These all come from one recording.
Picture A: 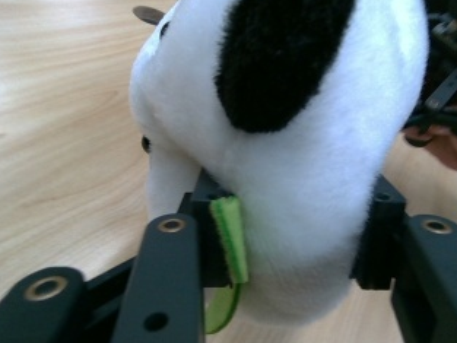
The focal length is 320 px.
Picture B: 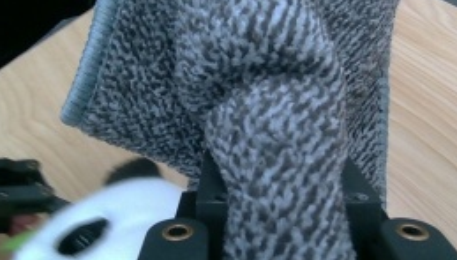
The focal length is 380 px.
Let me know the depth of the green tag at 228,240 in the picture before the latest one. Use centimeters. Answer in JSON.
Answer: {"answer_cm": 8.0}
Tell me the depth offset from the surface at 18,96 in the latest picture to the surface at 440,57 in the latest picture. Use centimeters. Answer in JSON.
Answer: {"answer_cm": -7.5}
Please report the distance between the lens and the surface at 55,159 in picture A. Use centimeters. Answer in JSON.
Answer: {"answer_cm": 22.7}
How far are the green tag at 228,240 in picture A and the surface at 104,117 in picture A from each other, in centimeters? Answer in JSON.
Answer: {"answer_cm": 22.4}
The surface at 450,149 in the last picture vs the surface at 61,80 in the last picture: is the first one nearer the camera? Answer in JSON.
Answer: {"answer": true}
